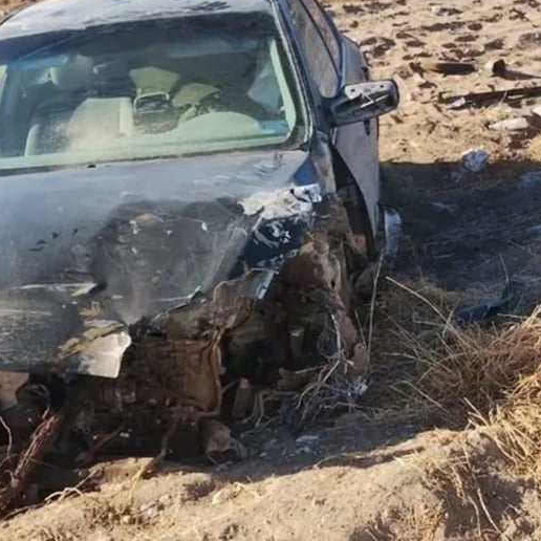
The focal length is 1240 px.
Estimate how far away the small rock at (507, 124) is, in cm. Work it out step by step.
Endpoints: (488, 126), (529, 122)
Physical span: about 29.3 cm
Span in pixels = sqrt((529 - 488)^2 + (126 - 122)^2) = 41 px
Depth = focal length * physical span / span in pixels = 1240 * 29.3 / 41 = 886.1 cm
